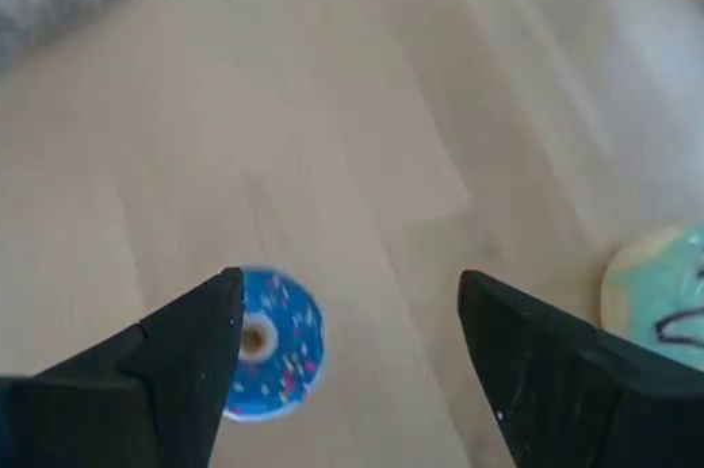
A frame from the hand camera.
Query: How far would the fingers have to move in a straight line to touch the green donut near x=681, y=299? Answer in m.
Result: 0.140
Query: the depth at the blue sprinkled donut near x=268, y=342? Answer in m.
Result: 0.144
Query: What is the two-direction offset between the gripper axis and the blue sprinkled donut near x=268, y=342? Answer in m. Use signs: + is right and up.
Result: [-0.026, -0.032]
